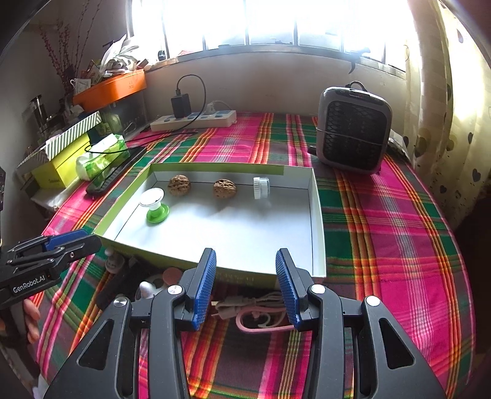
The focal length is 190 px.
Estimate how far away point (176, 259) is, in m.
0.14
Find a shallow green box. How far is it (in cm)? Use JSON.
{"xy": [215, 167], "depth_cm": 25.2}
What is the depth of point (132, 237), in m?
0.21
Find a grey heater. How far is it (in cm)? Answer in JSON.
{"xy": [353, 129], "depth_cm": 22.6}
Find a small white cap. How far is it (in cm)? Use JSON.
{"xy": [261, 188], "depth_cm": 22.3}
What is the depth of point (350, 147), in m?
0.24
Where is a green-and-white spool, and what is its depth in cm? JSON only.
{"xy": [155, 204], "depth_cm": 21.0}
